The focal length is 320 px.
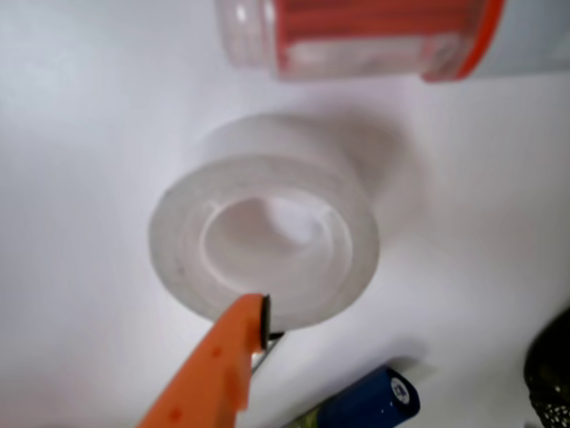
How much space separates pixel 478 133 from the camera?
69 mm

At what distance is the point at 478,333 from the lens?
0.347 feet

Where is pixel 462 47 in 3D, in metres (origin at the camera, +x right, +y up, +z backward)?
(0.024, 0.022, -0.043)

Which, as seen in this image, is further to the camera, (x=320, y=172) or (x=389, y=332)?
(x=389, y=332)

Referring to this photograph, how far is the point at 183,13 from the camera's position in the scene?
58 millimetres

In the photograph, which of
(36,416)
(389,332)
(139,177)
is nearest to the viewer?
(139,177)

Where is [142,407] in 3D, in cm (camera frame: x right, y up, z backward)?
(-5.8, -7.8, -13.3)

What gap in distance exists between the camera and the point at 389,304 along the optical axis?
99 millimetres

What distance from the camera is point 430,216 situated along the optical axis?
8.1cm

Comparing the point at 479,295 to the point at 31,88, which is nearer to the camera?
the point at 31,88

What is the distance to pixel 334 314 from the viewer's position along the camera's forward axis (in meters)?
0.074

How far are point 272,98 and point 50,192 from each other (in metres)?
0.057

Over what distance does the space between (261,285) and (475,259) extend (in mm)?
60

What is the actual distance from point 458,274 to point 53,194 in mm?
107

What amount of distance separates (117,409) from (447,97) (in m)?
0.160

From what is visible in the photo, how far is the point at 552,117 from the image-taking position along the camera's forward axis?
0.219 feet

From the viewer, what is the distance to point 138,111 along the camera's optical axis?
0.068 meters

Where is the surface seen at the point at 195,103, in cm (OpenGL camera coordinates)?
(-1.8, 2.2, -6.7)

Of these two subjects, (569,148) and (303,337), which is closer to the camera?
(569,148)

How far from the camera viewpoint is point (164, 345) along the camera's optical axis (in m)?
0.111

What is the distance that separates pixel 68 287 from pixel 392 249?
0.092 m

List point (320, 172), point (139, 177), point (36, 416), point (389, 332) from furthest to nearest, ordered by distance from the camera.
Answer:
point (36, 416)
point (389, 332)
point (139, 177)
point (320, 172)

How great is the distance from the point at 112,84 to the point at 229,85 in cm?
2.2
